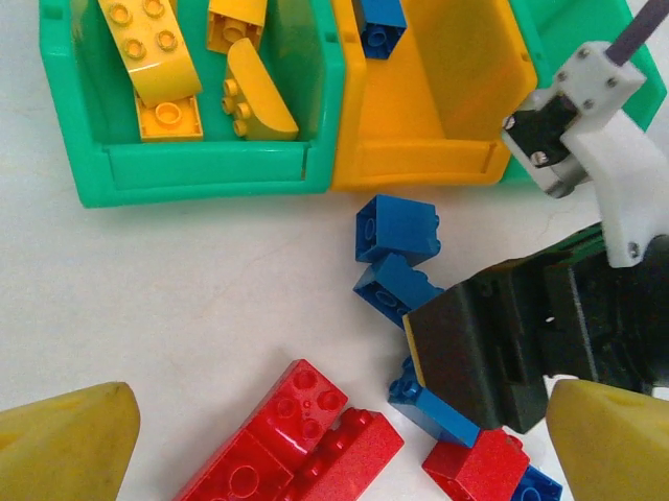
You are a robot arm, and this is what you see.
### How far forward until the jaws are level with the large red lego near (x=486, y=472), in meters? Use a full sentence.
Projected onto the approach axis, the distance from the fingertips to the large red lego near (x=486, y=472) comes to 0.069 meters.

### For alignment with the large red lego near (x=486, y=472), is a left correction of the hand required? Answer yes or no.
no

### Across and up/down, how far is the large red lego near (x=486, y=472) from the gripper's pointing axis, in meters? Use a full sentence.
It's 0.075 meters right and 0.119 meters down in the gripper's frame.

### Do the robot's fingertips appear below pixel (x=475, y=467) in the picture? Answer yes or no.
No.

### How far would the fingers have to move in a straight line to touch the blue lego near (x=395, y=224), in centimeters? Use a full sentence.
The straight-line distance between the gripper tips and the blue lego near (x=395, y=224) is 14.9 centimeters.

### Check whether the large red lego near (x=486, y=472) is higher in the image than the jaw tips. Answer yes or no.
No.

